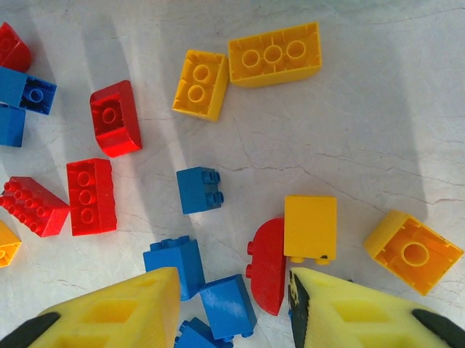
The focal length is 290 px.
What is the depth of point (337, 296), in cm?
7.0
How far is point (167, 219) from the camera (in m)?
0.243
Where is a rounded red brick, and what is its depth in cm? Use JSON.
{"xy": [267, 264], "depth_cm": 18.6}
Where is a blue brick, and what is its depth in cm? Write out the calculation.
Location: (229, 304)
Opposite edges: (207, 316), (251, 302)
Apparent size = √((251 - 207)² + (316 - 302)²) = 46 px
Real size ≈ 3.4 cm
Distance from the camera = focal length × real size / apparent size = 290 × 3.4 / 46 = 21.4 cm
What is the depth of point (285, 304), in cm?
21.2
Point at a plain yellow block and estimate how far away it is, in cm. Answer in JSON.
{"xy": [311, 229], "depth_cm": 17.8}
